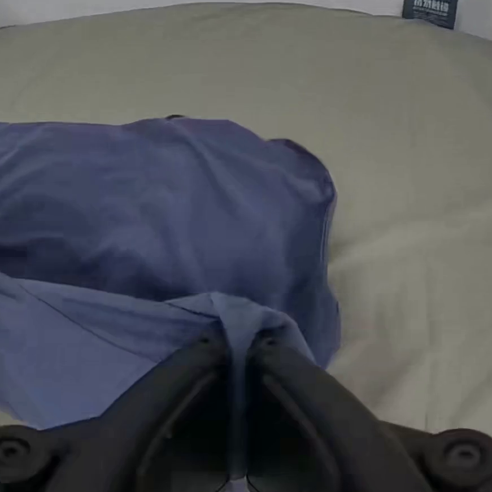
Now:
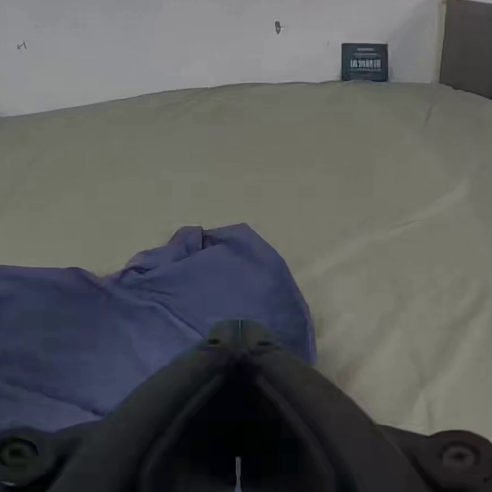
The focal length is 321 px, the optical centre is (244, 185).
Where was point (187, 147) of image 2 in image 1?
[212, 71]
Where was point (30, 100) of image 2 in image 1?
[54, 7]
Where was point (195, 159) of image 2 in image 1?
[219, 88]
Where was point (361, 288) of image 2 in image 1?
[391, 302]
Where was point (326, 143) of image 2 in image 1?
[378, 91]
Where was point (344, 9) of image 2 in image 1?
out of view
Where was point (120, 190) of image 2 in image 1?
[123, 119]
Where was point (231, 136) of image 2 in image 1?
[266, 64]
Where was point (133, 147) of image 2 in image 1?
[151, 65]
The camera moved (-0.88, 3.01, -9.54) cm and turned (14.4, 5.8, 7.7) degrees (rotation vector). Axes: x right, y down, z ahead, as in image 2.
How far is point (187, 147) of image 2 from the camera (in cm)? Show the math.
In image 1: (212, 71)
Lens distortion: too large to triangulate
Depth ≈ 62.9 cm
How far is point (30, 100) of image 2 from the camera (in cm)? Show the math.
In image 1: (54, 7)
Lens distortion: too large to triangulate
Depth ≈ 109.9 cm
